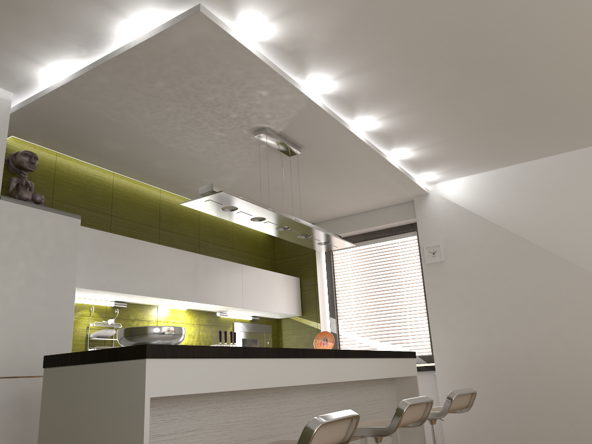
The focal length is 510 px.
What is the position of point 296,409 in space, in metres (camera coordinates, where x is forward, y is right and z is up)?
(3.07, 0.00, -1.12)

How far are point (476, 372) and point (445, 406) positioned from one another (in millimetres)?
1713

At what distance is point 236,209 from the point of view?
3162 mm

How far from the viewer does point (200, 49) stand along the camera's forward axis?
271 cm

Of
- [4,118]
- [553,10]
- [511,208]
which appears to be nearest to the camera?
[553,10]

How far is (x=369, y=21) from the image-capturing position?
2698mm

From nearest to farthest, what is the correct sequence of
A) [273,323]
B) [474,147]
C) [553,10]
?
1. [553,10]
2. [474,147]
3. [273,323]

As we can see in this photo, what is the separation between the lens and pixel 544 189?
4.56 metres

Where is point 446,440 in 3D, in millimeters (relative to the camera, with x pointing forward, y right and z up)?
(4553, 1332, -1938)

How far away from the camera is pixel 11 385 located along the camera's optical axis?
2.81 meters

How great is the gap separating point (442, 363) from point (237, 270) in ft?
6.86

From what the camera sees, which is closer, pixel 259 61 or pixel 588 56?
pixel 259 61

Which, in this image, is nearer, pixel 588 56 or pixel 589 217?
pixel 588 56

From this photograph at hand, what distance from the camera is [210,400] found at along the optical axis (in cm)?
248

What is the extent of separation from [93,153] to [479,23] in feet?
9.13

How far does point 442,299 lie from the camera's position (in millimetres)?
4840

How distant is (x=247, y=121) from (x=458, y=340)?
280cm

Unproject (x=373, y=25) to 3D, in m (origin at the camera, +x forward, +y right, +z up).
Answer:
(2.73, 0.41, 1.05)

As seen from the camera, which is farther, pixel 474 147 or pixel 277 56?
pixel 474 147

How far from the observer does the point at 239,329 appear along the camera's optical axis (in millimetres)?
5268

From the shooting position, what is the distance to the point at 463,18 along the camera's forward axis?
2717 mm

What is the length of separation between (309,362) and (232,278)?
206cm

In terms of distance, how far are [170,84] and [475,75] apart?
1898mm
